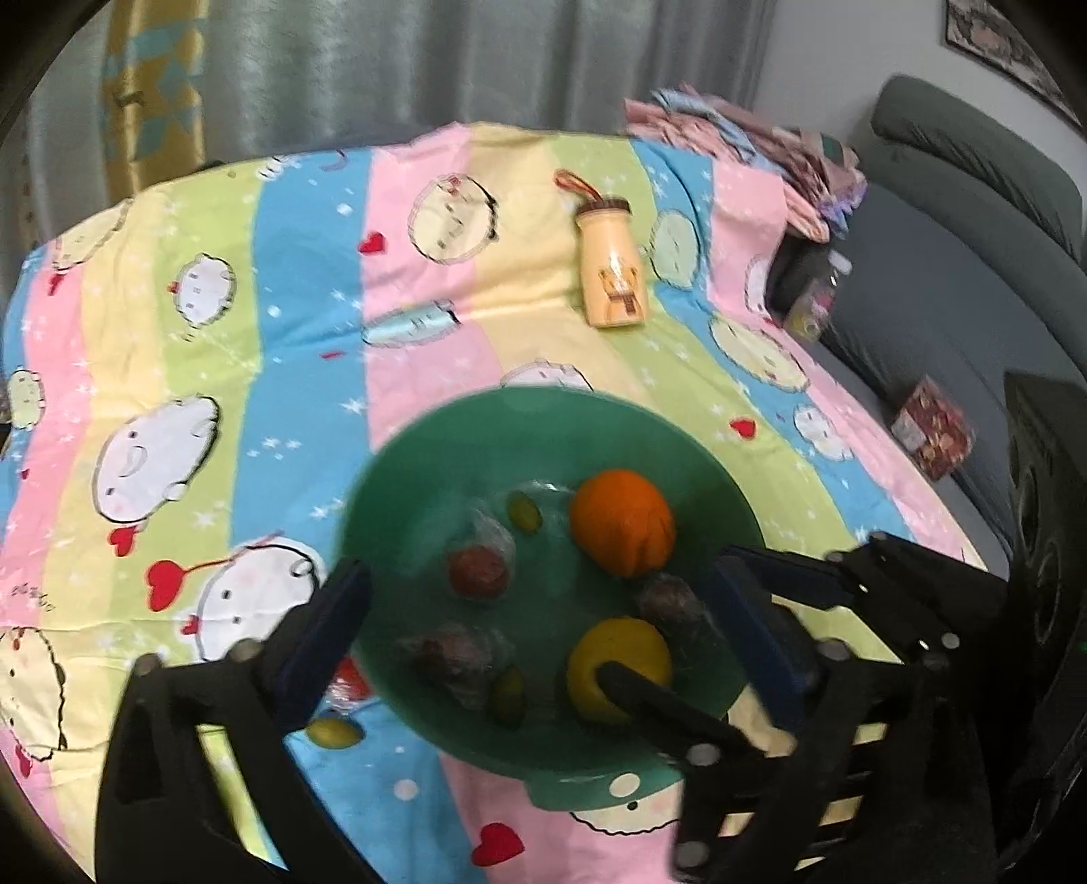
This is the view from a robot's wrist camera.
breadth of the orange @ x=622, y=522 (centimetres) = 6.7
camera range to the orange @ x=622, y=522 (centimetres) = 21.8
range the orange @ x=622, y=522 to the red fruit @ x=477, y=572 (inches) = 3.2
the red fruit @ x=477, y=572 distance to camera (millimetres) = 216
